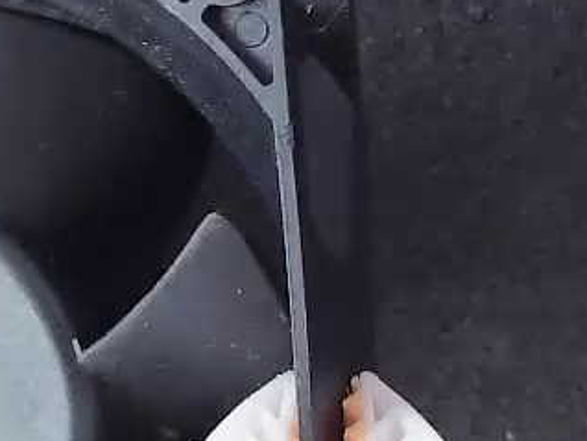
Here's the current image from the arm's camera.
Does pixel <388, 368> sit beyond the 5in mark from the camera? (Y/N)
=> Y
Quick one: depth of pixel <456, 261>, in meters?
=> That's 0.16m.
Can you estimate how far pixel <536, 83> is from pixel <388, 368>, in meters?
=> 0.05m or so.
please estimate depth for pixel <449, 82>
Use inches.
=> Looks like 6in.
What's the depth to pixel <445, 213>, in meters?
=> Estimated at 0.16m.
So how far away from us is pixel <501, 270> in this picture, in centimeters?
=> The camera is 16cm from pixel <501, 270>.
